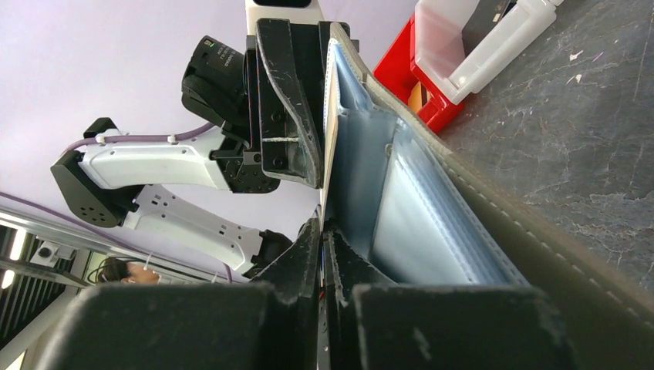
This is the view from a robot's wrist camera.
Question: Tell me the distance between the camera and pixel (x=173, y=88).
1. 75.8 cm 2. 16.2 cm 3. 35.0 cm 4. 164.0 cm
Answer: 1

Question: Tell me the distance between the camera and pixel (x=586, y=148).
1. 23.1 cm 2. 47.0 cm
Answer: 1

Question: Tell me the distance between the camera and pixel (x=123, y=233).
1. 757.5 cm 2. 174.1 cm 3. 363.2 cm 4. 83.5 cm
Answer: 4

Question: Tell me the distance between the camera and pixel (x=493, y=47).
1. 47.4 cm 2. 104.5 cm 3. 31.9 cm 4. 70.4 cm
Answer: 3

